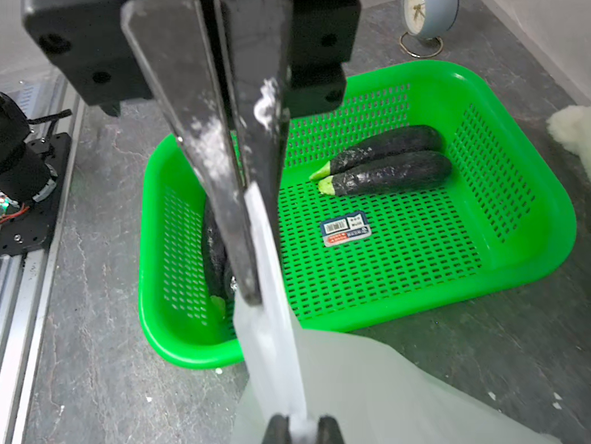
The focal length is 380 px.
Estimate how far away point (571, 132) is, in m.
0.438
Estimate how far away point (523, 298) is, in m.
0.374
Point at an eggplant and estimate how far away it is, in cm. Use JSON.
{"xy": [418, 137], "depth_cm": 44.3}
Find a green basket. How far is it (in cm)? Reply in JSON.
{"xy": [468, 239], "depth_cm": 41.0}
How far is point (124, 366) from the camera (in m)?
0.392
